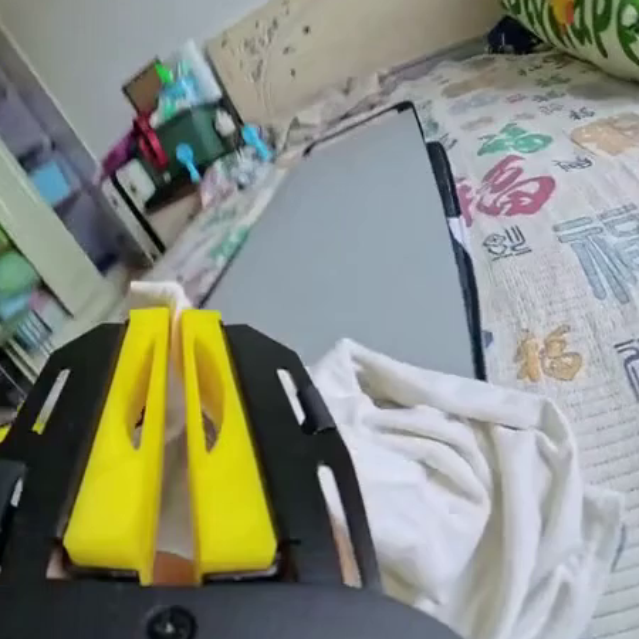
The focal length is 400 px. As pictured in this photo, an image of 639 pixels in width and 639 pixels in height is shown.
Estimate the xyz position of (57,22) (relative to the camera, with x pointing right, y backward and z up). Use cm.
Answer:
(-227.2, -273.3, 302.4)

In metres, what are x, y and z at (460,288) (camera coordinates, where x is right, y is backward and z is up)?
(0.259, -0.737, 0.054)

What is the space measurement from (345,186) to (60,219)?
366.3 cm

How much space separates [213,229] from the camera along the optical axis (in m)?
1.872

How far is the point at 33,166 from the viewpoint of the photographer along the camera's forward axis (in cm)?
355.6

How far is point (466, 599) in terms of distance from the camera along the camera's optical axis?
0.352 metres

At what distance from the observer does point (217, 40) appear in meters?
2.827

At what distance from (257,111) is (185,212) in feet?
3.459

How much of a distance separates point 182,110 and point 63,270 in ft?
7.159

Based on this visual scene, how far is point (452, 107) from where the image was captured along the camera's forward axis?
5.410 ft

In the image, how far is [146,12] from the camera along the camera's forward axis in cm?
269.1

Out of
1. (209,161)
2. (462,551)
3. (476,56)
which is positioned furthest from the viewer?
(209,161)

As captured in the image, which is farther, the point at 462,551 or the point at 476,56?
the point at 476,56

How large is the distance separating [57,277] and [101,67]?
223.4 centimetres

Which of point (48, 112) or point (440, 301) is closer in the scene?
point (440, 301)

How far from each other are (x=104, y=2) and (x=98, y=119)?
1.238 meters

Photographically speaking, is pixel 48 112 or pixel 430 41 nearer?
pixel 430 41

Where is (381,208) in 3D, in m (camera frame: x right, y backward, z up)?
(0.186, -1.154, 0.310)

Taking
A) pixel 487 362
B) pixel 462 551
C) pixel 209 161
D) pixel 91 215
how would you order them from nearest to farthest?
1. pixel 462 551
2. pixel 487 362
3. pixel 209 161
4. pixel 91 215

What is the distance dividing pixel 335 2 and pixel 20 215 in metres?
3.494

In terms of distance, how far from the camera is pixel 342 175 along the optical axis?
1560mm

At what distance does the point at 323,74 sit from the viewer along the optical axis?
9.245 ft

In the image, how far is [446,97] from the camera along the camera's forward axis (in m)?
1.814
